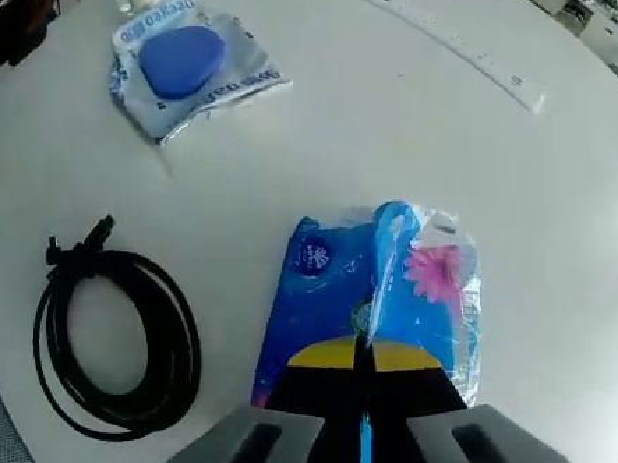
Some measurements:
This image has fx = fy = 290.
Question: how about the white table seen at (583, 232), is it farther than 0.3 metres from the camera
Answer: nope

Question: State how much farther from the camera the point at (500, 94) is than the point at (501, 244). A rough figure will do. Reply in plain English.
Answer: by 0.06 metres

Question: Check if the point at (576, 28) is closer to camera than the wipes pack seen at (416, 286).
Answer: nope

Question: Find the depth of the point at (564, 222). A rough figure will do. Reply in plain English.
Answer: 0.18 metres.

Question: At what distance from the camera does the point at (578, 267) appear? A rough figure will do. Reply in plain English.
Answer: It's about 0.16 metres away.

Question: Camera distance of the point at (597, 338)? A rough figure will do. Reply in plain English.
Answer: It's about 0.14 metres away.

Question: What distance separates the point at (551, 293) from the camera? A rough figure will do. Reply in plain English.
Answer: 0.15 metres, roughly.

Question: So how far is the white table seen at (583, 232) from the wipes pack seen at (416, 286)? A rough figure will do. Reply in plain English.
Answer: About 0.20 metres apart.

